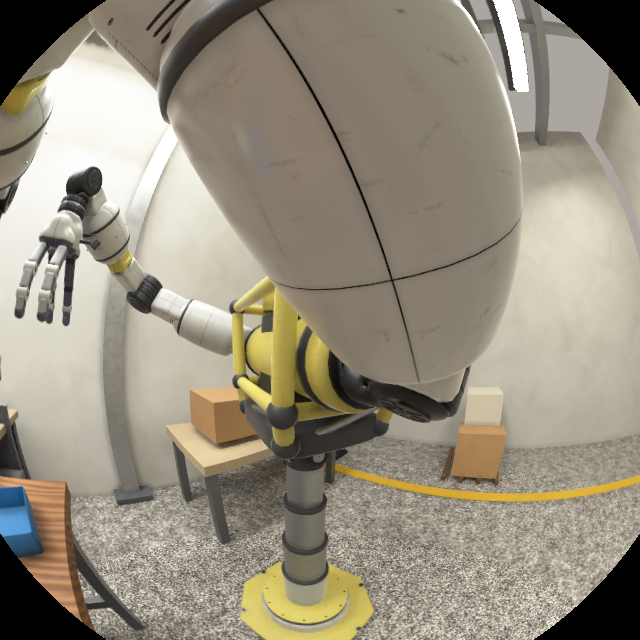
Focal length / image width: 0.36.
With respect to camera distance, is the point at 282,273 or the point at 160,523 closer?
the point at 282,273

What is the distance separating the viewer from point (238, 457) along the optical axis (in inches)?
39.26

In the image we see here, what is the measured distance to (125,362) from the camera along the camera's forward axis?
1177mm

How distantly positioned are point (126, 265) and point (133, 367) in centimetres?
108.2

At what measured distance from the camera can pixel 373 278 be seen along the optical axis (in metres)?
0.074

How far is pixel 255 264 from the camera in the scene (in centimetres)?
216.7

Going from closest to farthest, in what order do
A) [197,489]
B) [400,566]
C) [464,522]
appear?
[400,566], [464,522], [197,489]

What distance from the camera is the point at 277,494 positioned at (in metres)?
1.458

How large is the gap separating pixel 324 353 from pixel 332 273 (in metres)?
0.254

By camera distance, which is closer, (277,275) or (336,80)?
(336,80)

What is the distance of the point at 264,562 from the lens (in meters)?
0.727

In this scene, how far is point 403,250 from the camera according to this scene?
63 millimetres

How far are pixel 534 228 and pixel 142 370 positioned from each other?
4.136 meters

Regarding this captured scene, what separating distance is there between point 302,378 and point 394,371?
23.6 centimetres

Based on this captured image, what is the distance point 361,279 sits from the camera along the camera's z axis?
0.247 feet

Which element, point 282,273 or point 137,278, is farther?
point 137,278

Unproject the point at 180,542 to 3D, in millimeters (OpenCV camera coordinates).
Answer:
(-808, 1289, 713)

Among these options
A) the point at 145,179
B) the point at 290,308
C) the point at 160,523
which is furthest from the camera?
the point at 145,179

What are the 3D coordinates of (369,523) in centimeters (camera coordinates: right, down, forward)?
(33.2, 136.3, 110.6)

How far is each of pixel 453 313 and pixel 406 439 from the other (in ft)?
10.169

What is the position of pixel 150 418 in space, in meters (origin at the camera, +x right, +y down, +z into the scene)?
(-1.237, 0.719, 1.269)

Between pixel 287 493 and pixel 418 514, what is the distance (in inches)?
52.29

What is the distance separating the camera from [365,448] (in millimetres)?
2416
